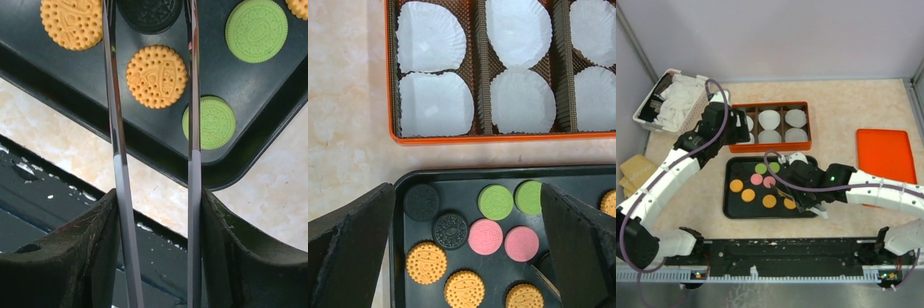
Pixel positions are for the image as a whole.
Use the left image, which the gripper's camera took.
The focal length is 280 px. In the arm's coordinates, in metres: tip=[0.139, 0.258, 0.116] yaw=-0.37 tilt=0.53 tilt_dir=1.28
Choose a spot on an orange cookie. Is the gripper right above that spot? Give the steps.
Orange cookie: pixel (156, 76)
Spot straight below the gripper: (168, 139)
Gap right in the picture: about -0.010 m
Gap up in the picture: about 0.055 m
Picture right, in the arm's axes = (cos(yaw), sin(yaw)) = (cos(-0.37), sin(-0.37)) = (0.932, -0.362)
Picture up, in the arm's axes = (-sin(yaw), cos(yaw)) = (0.362, 0.932)
Move = gap right * picture right + gap up * picture up = -0.010 * (0.932, -0.362) + 0.055 * (0.362, 0.932) = (0.011, 0.055) m
Goal = tip + move = (0.139, 0.258) + (0.011, 0.055) = (0.150, 0.313) m
Length of the move = sqrt(0.011^2 + 0.055^2) = 0.056 m
Lined up (within 0.02 m)? 0.056 >= 0.02, so no
